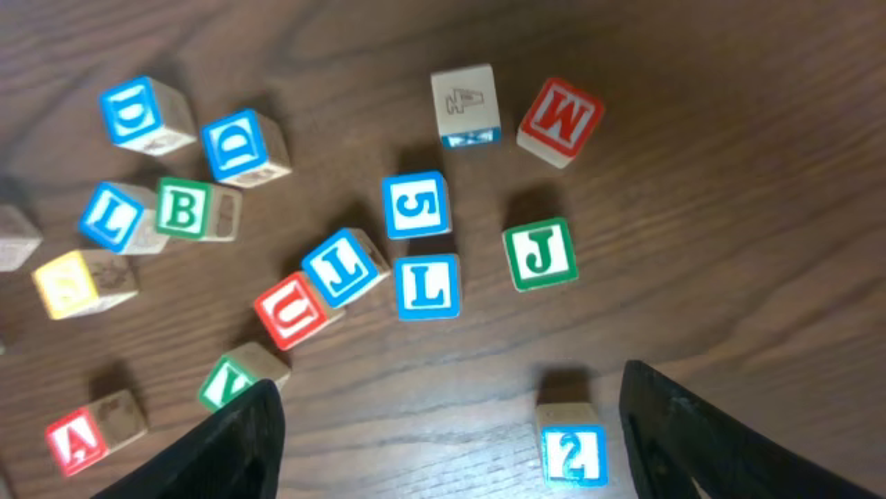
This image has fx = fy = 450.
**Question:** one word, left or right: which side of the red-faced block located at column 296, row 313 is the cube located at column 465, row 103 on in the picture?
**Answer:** right

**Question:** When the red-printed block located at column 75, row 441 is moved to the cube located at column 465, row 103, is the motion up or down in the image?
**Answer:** up

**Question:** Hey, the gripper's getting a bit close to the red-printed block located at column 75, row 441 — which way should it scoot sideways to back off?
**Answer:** right

